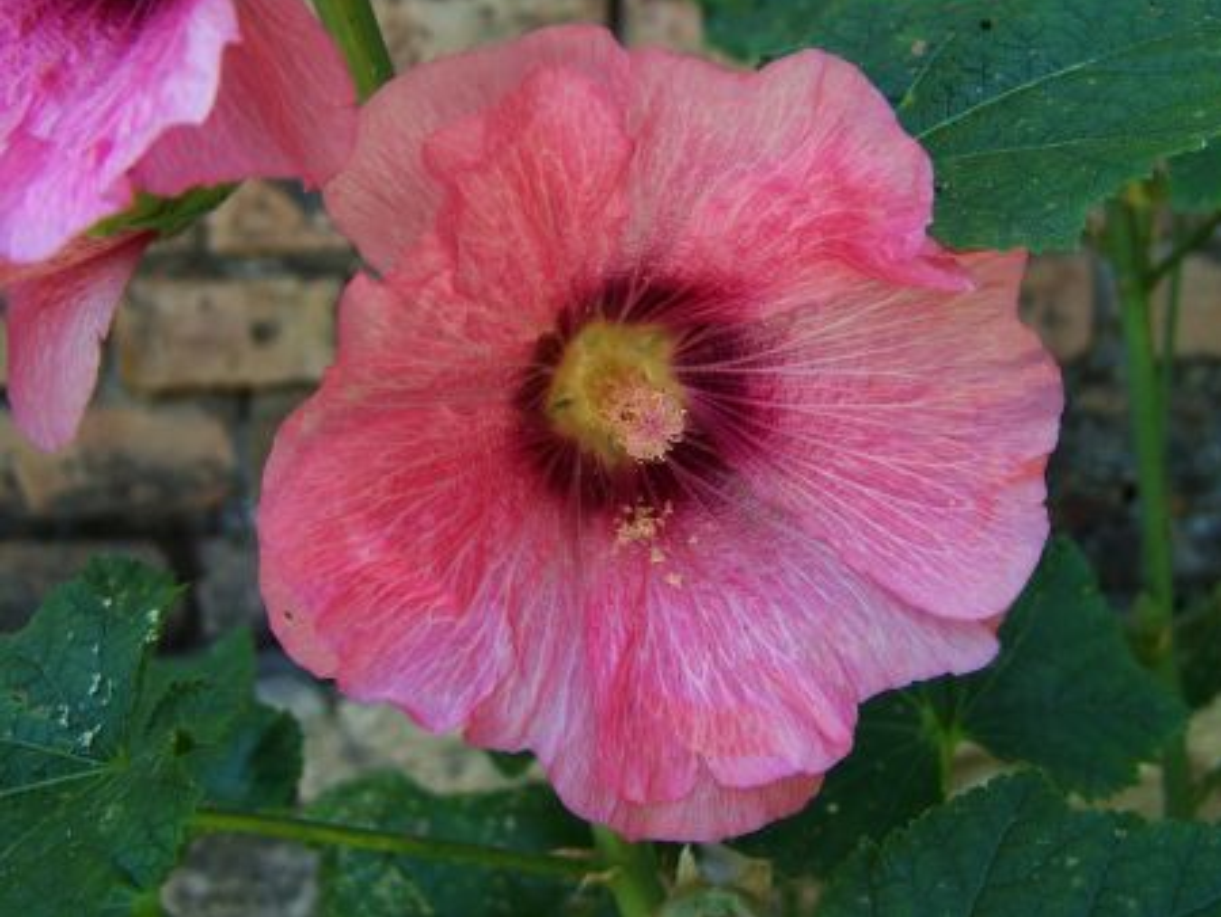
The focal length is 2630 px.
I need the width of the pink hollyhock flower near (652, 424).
around 11 cm
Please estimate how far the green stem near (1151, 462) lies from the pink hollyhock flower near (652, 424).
around 15 cm
